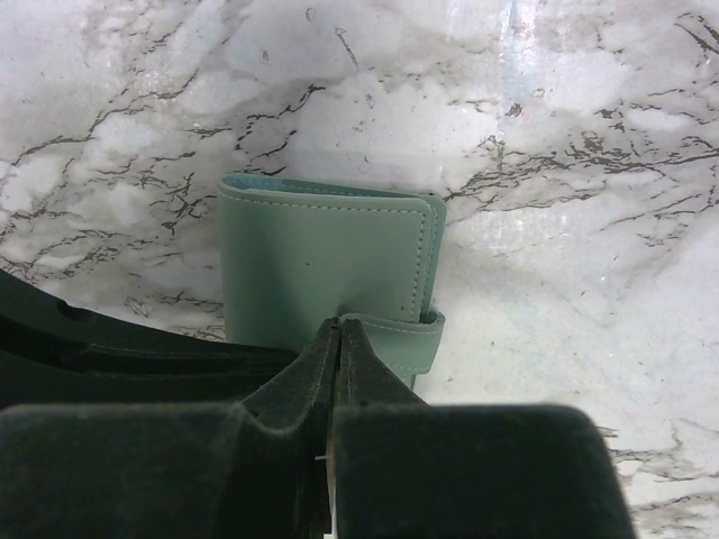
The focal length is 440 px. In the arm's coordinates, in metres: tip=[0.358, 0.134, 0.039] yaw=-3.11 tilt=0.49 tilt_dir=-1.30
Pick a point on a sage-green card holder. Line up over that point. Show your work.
Sage-green card holder: pixel (316, 252)
Where the gripper would land: (356, 297)
Offset right in the picture ≈ -0.009 m
Offset up in the picture ≈ 0.027 m
Picture right, in the arm's axes = (cos(yaw), sin(yaw)) = (cos(-3.11), sin(-3.11)) = (-1.000, -0.032)
Picture up, in the arm's axes = (-sin(yaw), cos(yaw)) = (0.032, -1.000)
Move = offset right × picture right + offset up × picture up = -0.009 × (-1.000, -0.032) + 0.027 × (0.032, -1.000) = (0.010, -0.027) m
Goal = tip + move = (0.358, 0.134) + (0.010, -0.027) = (0.368, 0.107) m
Distance to move = √(0.010² + (-0.027)²) = 0.029 m
Lined up before moving (within 0.02 m)? 0.029 ≥ 0.02, so no
